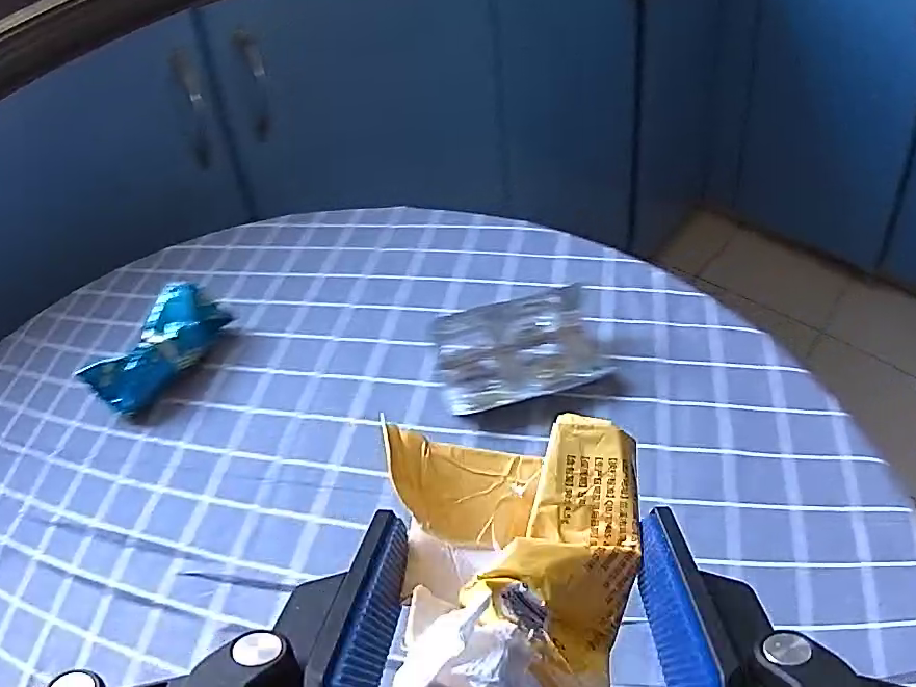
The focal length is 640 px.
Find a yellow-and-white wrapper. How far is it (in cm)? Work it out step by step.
Position in the image: (521, 547)
Opposite edges: (410, 610), (625, 603)
Apparent size = sqrt((625 - 410)**2 + (610 - 603)**2) = 215 px
Actual size ~ 4.0 cm
Distance from the camera = focal length * actual size / apparent size = 640 * 4.0 / 215 = 11.9 cm
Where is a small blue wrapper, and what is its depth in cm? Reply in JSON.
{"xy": [186, 322], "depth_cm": 29.3}
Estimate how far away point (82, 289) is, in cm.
36.5
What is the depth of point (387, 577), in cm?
10.4
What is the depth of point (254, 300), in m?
0.340
